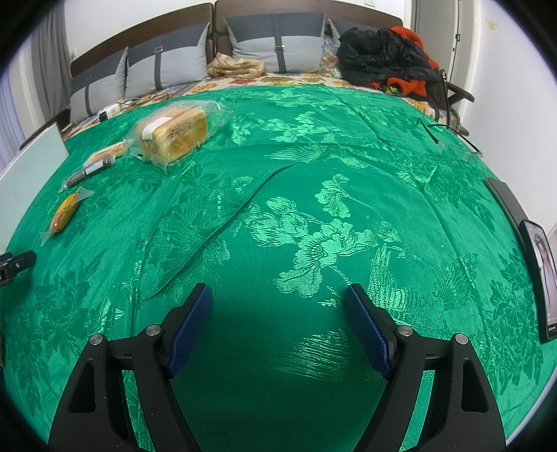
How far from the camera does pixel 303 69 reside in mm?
944

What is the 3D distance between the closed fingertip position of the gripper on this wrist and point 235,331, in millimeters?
39

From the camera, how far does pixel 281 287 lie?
120 millimetres

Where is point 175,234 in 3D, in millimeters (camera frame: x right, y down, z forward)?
(-74, 4, 144)

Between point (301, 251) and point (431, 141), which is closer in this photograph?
point (301, 251)

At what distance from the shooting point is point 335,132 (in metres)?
0.245

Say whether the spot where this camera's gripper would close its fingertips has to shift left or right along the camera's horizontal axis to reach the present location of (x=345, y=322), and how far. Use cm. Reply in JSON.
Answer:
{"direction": "right", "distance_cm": 3.7}

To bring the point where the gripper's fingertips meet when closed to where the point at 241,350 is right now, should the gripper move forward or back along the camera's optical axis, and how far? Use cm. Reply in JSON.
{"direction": "back", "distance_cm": 3.2}

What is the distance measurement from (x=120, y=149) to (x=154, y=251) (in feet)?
0.678

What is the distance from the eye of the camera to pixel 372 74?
29.71 inches

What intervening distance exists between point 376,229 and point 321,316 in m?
0.077

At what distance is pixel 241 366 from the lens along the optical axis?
0.092m

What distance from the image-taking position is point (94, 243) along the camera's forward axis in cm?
13.9

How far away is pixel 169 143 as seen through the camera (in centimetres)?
18.6

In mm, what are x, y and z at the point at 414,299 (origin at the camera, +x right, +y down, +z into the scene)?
(86, 44, 109)

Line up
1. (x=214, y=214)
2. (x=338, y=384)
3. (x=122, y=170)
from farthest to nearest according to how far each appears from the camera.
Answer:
(x=122, y=170)
(x=214, y=214)
(x=338, y=384)

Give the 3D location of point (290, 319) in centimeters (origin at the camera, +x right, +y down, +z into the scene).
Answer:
(0.8, 4.8, 10.8)

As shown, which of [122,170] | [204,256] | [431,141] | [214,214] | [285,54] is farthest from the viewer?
[285,54]

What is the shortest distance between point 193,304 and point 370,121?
13.12 inches

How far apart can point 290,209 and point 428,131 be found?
33.4cm

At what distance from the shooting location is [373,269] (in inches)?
4.92

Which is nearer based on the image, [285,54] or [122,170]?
[122,170]

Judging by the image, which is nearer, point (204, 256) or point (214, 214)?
point (204, 256)

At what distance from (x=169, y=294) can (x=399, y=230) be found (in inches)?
6.54

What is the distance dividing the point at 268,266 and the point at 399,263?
0.286 ft

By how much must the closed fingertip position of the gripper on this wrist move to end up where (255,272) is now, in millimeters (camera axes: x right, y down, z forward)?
(-14, -11, -3)

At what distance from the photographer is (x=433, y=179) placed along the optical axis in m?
0.187
